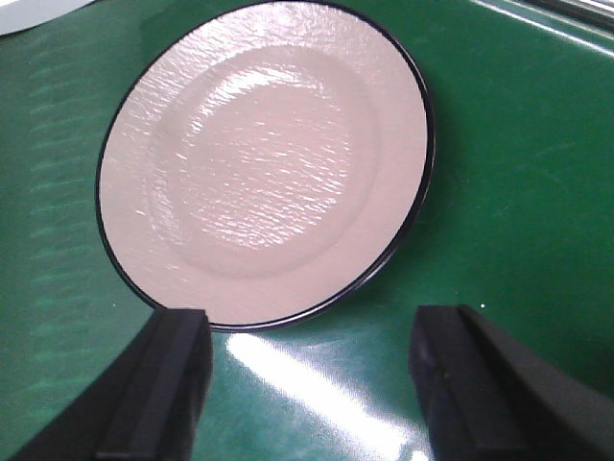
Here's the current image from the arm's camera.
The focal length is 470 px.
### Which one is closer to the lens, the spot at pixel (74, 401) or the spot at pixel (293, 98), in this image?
spot at pixel (74, 401)

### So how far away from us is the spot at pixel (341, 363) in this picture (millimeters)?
279

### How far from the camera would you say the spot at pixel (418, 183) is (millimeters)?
261

